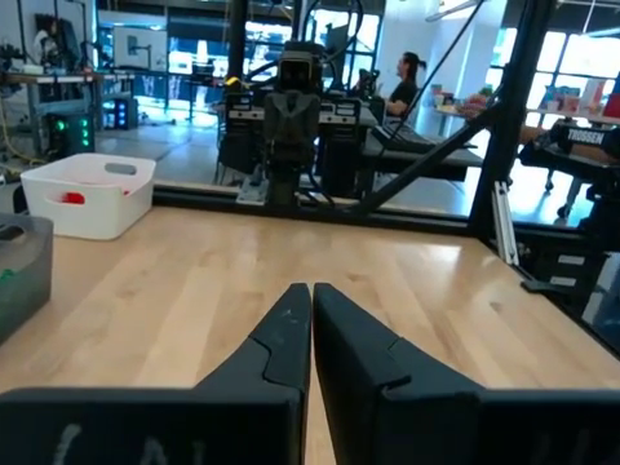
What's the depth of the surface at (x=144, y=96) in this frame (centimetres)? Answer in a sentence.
Measured from the camera, the surface at (x=144, y=96) is 418.4 cm away.
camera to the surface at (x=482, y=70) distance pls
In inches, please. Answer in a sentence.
Along the camera's viewing axis, the surface at (x=482, y=70) is 163.0 in out.
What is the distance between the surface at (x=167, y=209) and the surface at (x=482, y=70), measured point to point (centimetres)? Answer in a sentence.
As the crow flies, the surface at (x=167, y=209) to the surface at (x=482, y=70) is 419.1 cm.
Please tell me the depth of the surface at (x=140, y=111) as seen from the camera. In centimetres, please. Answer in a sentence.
The estimated depth of the surface at (x=140, y=111) from the camera is 419.9 cm.
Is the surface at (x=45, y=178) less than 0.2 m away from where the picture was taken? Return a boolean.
False
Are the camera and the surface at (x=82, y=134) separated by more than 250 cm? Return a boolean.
True
